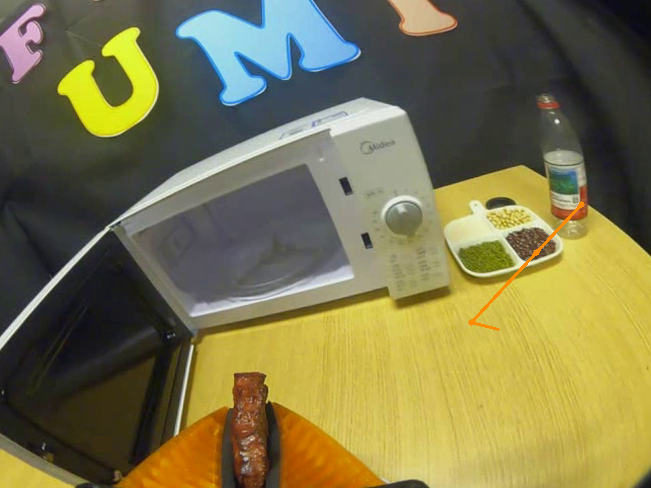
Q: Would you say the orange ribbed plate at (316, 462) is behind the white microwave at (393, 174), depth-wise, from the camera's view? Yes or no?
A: No.
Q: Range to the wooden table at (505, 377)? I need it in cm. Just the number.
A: 25
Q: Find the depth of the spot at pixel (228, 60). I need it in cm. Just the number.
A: 62
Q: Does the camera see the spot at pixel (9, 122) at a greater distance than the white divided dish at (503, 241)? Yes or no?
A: Yes.
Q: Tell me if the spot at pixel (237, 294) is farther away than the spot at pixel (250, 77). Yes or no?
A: No.
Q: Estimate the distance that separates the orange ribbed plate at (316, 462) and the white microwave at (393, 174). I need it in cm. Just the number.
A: 28
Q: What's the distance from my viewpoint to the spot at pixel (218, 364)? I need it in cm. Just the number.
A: 41
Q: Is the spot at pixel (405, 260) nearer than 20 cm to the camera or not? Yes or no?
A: No.
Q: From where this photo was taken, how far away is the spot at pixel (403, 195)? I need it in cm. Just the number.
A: 32
